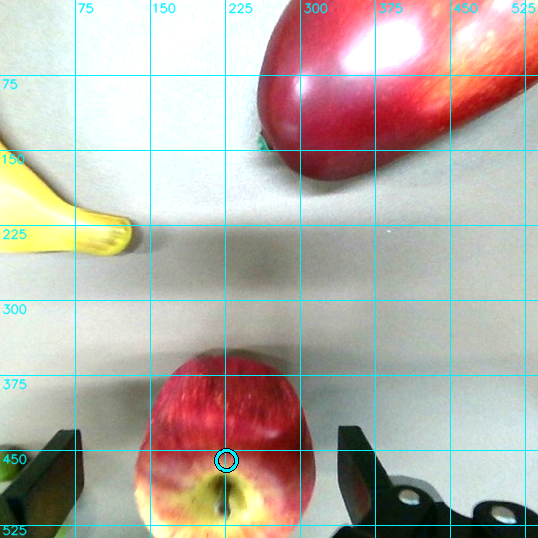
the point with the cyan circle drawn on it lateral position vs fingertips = Right: 6 mm.
